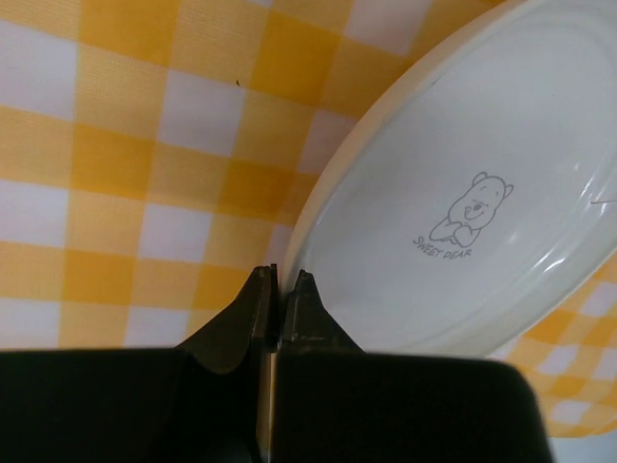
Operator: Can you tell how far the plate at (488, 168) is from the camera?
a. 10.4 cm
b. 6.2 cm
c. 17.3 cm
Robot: c
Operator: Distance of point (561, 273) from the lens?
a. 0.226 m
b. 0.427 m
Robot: a
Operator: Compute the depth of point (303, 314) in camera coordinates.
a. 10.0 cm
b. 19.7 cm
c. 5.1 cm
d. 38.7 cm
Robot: a
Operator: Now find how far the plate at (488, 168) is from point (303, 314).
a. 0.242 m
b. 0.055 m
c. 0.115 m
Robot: c
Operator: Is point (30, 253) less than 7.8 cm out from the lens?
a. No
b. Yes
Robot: a
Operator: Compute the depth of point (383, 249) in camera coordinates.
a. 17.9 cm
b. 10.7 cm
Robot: a
